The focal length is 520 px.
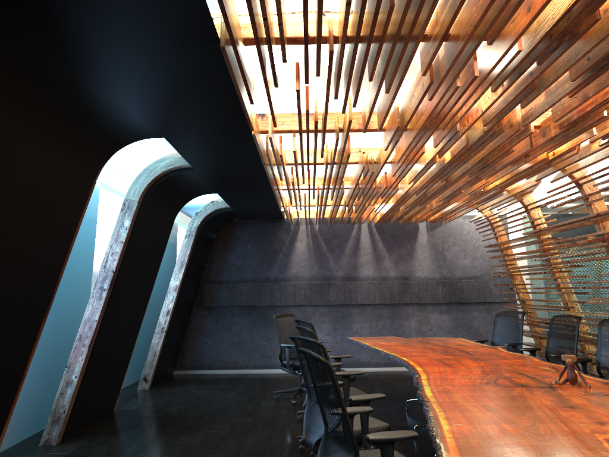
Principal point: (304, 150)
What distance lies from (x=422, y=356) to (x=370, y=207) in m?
3.51

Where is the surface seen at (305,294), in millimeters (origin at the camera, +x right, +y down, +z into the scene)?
(18, 2984, 10766)

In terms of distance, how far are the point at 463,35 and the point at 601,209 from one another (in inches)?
174

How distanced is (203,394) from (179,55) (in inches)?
264

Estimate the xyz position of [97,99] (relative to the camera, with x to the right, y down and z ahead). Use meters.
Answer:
(-1.59, -0.39, 4.02)

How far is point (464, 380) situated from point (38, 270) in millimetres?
3706

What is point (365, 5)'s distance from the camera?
8.30 ft

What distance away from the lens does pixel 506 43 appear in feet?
10.0

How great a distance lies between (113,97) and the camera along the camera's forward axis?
159 inches

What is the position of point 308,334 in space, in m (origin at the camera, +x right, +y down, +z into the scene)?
(0.04, 1.85, 5.23)

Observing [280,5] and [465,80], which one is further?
[465,80]

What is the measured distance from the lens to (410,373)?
497 cm

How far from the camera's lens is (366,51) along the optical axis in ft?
9.93

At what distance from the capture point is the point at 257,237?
36.4ft

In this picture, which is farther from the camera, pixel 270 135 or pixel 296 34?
pixel 270 135

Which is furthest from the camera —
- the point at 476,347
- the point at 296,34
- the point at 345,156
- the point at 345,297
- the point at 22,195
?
the point at 345,297

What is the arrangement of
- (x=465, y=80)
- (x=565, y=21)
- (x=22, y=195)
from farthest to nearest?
(x=22, y=195) > (x=465, y=80) > (x=565, y=21)

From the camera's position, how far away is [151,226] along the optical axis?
6922 mm

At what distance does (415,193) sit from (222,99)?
166 inches

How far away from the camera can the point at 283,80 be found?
16.7 ft

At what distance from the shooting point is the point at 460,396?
377 centimetres

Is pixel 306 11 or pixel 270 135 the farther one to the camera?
pixel 270 135

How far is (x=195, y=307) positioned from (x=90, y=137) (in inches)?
280
